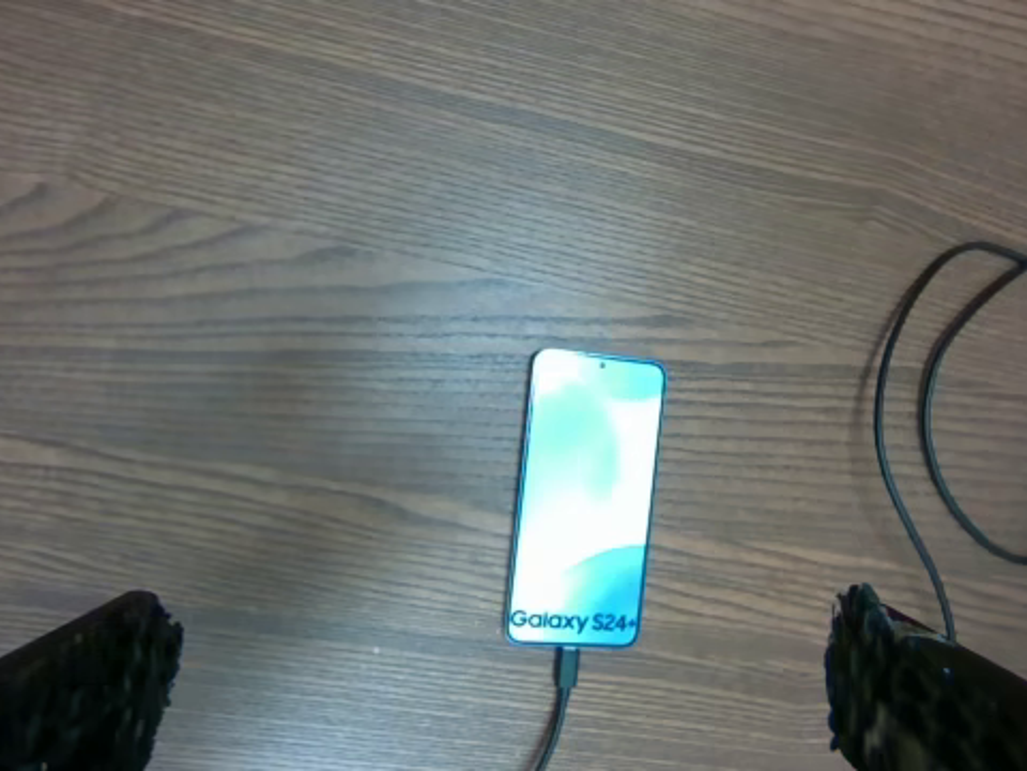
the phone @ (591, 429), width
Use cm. 7
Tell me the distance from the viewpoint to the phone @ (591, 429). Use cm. 38
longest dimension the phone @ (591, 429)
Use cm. 16
